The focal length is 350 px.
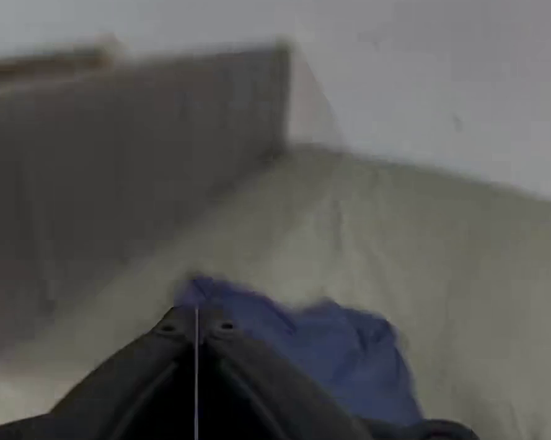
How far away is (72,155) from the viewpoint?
428mm

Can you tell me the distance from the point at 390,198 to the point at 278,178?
0.330 metres

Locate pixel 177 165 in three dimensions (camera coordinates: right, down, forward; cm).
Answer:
(-19.2, -10.6, 66.9)

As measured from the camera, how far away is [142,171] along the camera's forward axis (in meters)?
0.574

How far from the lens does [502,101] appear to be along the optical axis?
950mm

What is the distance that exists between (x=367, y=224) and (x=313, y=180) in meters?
0.268

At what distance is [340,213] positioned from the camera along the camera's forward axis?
2.875 ft

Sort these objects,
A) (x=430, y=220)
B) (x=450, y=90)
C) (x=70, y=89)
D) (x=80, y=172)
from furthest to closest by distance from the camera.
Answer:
(x=450, y=90)
(x=430, y=220)
(x=80, y=172)
(x=70, y=89)

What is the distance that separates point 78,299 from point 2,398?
217mm

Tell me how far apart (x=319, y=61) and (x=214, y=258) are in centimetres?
80.8

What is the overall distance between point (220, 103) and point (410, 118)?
0.670 metres

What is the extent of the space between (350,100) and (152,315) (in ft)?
3.111

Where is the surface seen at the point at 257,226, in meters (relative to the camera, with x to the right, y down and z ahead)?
(-0.040, 0.015, 0.794)

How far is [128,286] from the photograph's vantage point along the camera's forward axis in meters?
0.570

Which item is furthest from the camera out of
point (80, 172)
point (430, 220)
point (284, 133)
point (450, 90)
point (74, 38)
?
point (74, 38)

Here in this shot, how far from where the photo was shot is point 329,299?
1.983 feet

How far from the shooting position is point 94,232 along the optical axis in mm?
511

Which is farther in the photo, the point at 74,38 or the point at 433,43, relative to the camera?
the point at 74,38

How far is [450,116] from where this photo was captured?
1.042m

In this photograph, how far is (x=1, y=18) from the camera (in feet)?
5.318

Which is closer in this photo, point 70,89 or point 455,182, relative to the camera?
point 70,89

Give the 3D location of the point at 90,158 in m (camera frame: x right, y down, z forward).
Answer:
(-0.268, -0.086, 0.457)

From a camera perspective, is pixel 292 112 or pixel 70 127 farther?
pixel 292 112
